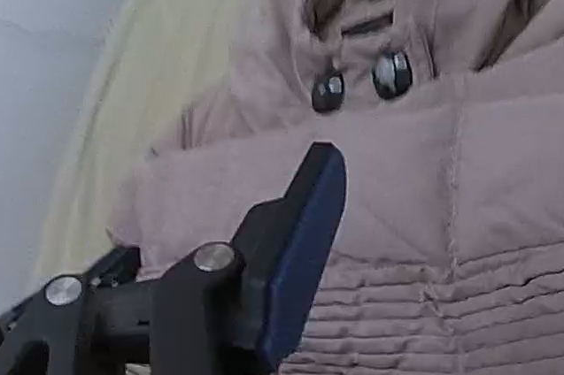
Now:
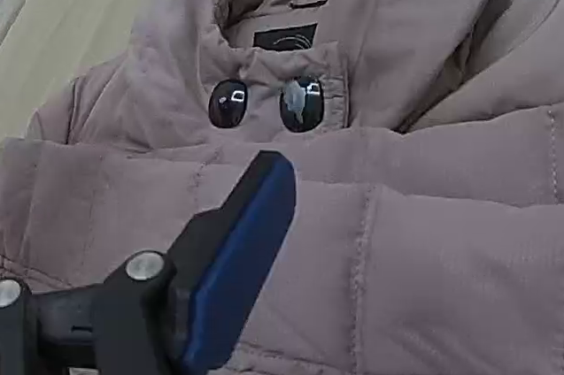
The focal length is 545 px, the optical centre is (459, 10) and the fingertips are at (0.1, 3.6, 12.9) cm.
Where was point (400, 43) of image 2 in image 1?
[465, 3]
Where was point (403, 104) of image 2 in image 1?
[478, 51]
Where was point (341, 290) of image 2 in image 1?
[437, 193]
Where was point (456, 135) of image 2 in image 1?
[525, 62]
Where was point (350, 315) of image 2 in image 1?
[445, 212]
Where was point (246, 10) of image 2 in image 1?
[330, 12]
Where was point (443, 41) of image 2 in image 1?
out of view
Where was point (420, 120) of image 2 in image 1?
[497, 61]
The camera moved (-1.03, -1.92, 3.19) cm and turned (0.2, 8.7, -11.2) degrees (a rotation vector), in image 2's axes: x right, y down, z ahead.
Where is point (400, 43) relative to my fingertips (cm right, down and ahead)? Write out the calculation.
Same point in image 1: (465, 3)
Lens distortion: small
Without the rotation = (465, 3) rotated by (-0.2, -8.7, 11.2) degrees = (383, -2)
Parallax in y = -2 − 43 = -45 px
Pixels from centre = -2 − 10 = -12 px
Depth = (focal length × move down − pixels from centre × move ahead) ÷ parallax = (545 × (-1.92) − (-12) × 3.19) ÷ (-45) = (-1046.4 − (-38.28)) ÷ (-45) = -1008.12 ÷ (-45) = 22.4 cm
Right of the camera = (x − centre x) × depth ÷ focal length = (400 − 459) × 22.4 ÷ 545 = -2.4 cm
Down from the camera = (y − centre y) × depth ÷ focal length = (43 − 10) × 22.4 ÷ 545 = 1.4 cm
From the fingertips = (right, down, depth) − fingertips = (-2.4, 1.4, 22.4) − (0.1, 3.6, 12.9) = (-2.5, -2.2, 9.5) cm
Between the fingers? no
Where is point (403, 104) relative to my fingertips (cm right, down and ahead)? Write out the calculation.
Same point in image 1: (478, 51)
Lens distortion: small
Without the rotation = (478, 51) rotated by (-0.2, -8.7, 11.2) degrees = (387, 48)
Parallax in y = 48 − 104 = -56 px
Pixels from centre = 48 − 10 = 38 px
Depth = (focal length × move down − pixels from centre × move ahead) ÷ parallax = (545 × (-1.92) − 38 × 3.19) ÷ (-56) = (-1046.4 − 121.22) ÷ (-56) = -1167.62 ÷ (-56) = 20.9 cm
Right of the camera = (x − centre x) × depth ÷ focal length = (403 − 459) × 20.9 ÷ 545 = -2.1 cm
Down from the camera = (y − centre y) × depth ÷ focal length = (104 − 10) × 20.9 ÷ 545 = 3.6 cm
From the fingertips = (right, down, depth) − fingertips = (-2.1, 3.6, 20.9) − (0.1, 3.6, 12.9) = (-2.2, 0.0, 8.0) cm
Between the fingers? no
